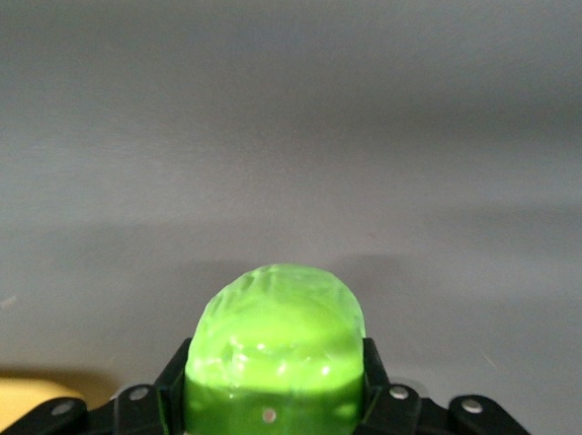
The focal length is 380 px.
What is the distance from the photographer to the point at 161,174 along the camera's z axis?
24.4cm

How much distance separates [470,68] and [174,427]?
9.59 inches

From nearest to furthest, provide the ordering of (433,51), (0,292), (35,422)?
(35,422)
(433,51)
(0,292)

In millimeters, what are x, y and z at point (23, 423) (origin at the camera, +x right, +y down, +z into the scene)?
(-72, 56, 102)

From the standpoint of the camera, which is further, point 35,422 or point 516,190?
point 516,190

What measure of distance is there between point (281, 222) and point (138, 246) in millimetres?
94

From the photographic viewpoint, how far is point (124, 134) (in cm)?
24.2

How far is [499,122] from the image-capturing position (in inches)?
9.23

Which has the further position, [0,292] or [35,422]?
[0,292]

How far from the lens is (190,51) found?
236 millimetres

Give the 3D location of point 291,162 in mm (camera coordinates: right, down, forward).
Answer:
(0, -34, 240)

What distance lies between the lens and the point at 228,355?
0.376 feet

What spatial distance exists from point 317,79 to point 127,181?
0.444ft

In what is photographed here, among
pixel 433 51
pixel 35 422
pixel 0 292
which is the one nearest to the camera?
pixel 35 422

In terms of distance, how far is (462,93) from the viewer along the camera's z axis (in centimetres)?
23.3

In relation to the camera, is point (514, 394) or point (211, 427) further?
point (514, 394)

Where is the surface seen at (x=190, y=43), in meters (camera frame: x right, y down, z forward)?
(-0.062, -0.106, 0.236)

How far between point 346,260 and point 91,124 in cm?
18.3

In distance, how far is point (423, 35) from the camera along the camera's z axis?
231 mm

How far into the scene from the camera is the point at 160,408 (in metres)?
0.110

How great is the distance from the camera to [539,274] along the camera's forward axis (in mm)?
243

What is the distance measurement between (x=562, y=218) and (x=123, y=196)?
0.281 m

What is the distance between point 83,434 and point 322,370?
2.73 inches
